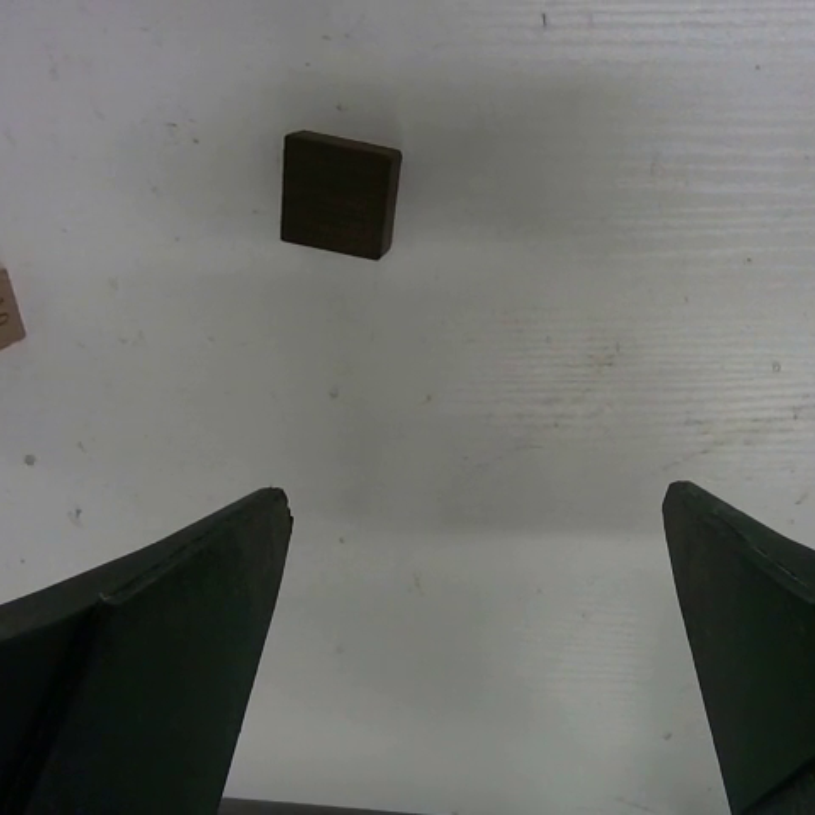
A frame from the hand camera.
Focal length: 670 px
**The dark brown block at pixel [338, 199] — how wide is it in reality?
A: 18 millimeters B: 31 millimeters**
B

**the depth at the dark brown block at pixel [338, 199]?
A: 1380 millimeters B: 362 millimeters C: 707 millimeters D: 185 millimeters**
D

